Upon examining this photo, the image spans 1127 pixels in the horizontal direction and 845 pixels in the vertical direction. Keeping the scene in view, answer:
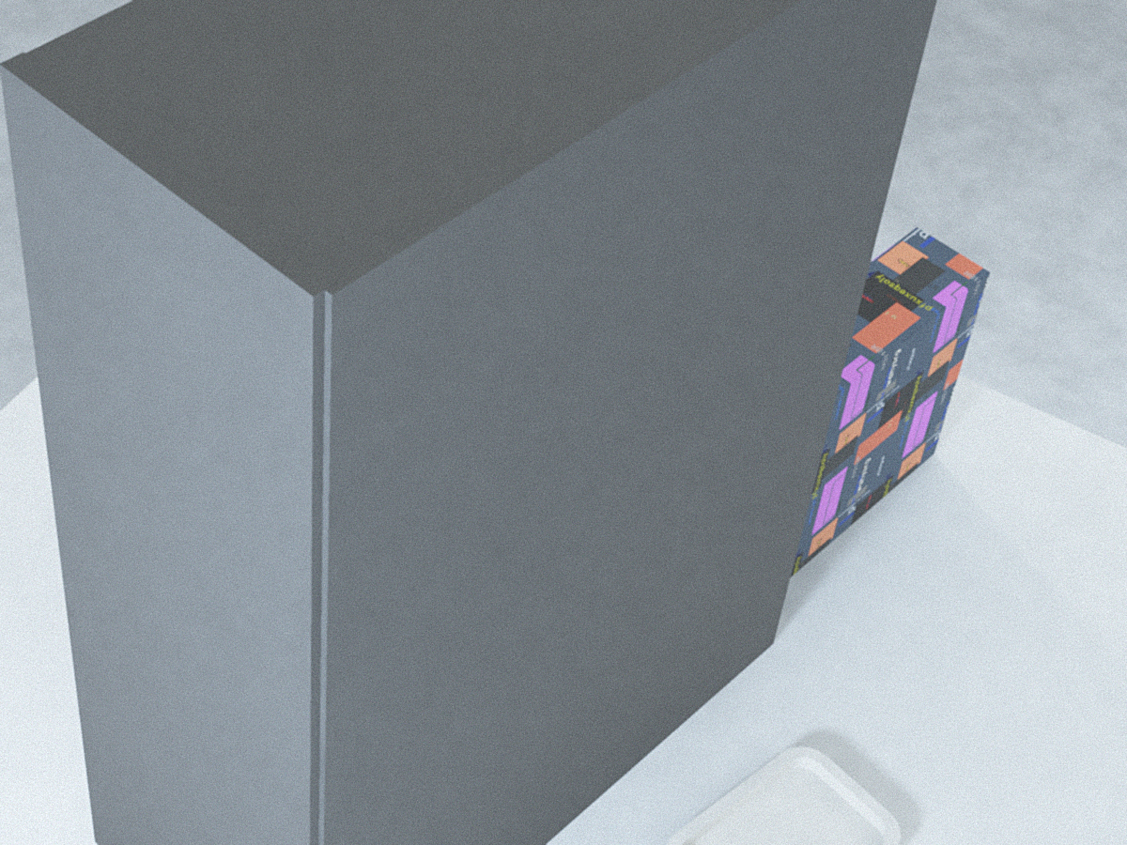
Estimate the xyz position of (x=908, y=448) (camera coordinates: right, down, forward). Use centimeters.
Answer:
(23.6, 1.8, 148.9)

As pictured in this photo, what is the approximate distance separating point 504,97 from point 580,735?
0.47 meters

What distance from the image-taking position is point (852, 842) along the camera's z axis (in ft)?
4.29

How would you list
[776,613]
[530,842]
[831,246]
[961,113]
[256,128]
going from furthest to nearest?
[961,113], [776,613], [530,842], [831,246], [256,128]

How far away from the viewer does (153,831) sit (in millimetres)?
1187

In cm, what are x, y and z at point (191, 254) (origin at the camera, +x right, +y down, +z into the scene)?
(-14.2, -6.4, 83.3)

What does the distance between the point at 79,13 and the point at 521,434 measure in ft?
6.78

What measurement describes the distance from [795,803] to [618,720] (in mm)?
135

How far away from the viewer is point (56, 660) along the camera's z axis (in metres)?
1.35

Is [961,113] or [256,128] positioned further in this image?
[961,113]

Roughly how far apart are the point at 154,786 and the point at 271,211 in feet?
1.45

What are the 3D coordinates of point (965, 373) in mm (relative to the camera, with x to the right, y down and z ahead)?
(468, -57, 2539)

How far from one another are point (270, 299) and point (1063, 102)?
228.0 cm

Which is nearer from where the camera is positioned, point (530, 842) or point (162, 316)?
point (162, 316)

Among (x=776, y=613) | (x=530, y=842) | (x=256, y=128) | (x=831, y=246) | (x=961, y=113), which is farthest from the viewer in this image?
(x=961, y=113)

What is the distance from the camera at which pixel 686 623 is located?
4.148 feet

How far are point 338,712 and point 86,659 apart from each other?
205mm

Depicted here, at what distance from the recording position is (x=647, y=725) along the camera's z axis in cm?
131.1

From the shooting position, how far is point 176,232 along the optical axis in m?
0.83

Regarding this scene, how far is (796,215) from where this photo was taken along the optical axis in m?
1.06

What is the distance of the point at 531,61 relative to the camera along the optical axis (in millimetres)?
895

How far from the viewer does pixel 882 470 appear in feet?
4.83

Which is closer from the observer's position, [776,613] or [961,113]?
[776,613]
